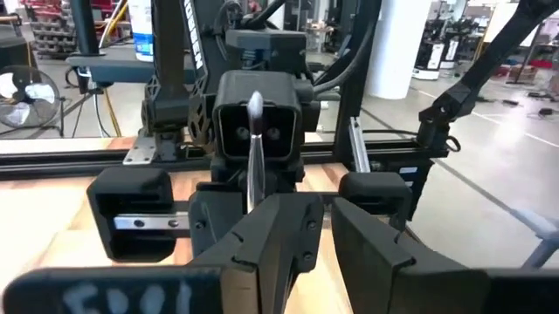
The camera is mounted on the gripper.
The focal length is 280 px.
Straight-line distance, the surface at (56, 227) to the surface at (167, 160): 0.20 metres.
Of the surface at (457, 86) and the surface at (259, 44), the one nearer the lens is the surface at (259, 44).
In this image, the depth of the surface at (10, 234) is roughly 0.38 metres.
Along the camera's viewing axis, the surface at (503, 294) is 0.04 metres out.
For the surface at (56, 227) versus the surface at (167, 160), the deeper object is the surface at (167, 160).
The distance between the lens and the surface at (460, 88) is 0.61 metres.
